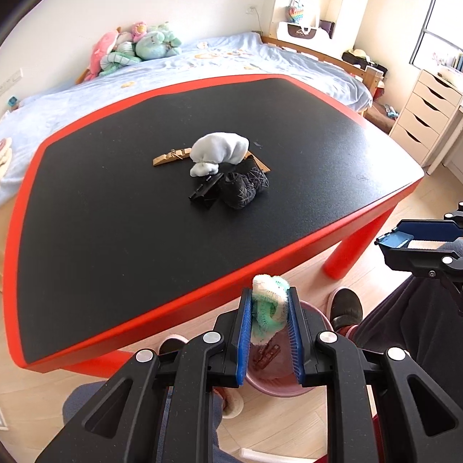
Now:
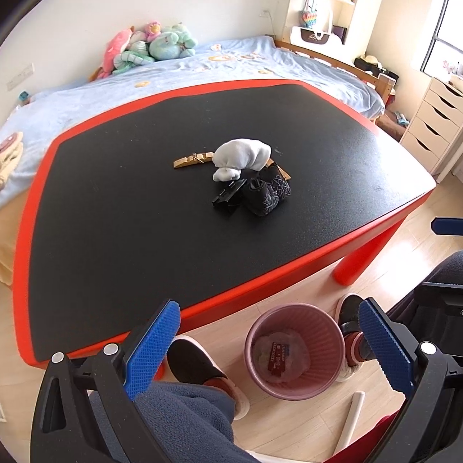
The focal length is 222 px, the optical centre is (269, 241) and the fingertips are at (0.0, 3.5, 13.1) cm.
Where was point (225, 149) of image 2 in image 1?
[202, 144]
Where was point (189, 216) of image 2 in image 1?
[166, 213]
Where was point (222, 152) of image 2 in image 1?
[198, 147]
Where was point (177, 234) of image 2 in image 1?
[155, 231]
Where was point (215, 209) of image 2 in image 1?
[193, 204]
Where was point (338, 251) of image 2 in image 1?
[319, 242]
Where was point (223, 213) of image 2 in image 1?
[200, 208]
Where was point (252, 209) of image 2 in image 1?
[228, 203]
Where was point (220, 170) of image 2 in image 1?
[197, 165]
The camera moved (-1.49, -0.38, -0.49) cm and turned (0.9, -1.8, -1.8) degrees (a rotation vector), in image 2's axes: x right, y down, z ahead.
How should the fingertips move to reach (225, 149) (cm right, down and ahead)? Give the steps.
Match in image 1: (202, 144)
Lens distortion: too large to triangulate
Depth by eye ≈ 22.6 cm
Right of the camera ≈ -4.8 cm
Down from the camera ≈ -10.1 cm
From the fingertips = (right, down, depth) − fingertips = (-4.8, -10.1, 22.6) − (0.0, 3.5, 13.1) = (-4.8, -13.6, 9.5) cm
Between the fingers? no
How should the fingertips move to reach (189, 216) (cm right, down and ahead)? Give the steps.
Match in image 1: (166, 213)
Lens distortion: too large to triangulate
Depth by eye ≈ 22.3 cm
Right of the camera ≈ -8.5 cm
Down from the camera ≈ -2.6 cm
From the fingertips = (right, down, depth) − fingertips = (-8.5, -2.6, 22.3) − (0.0, 3.5, 13.1) = (-8.5, -6.1, 9.2) cm
Between the fingers? no
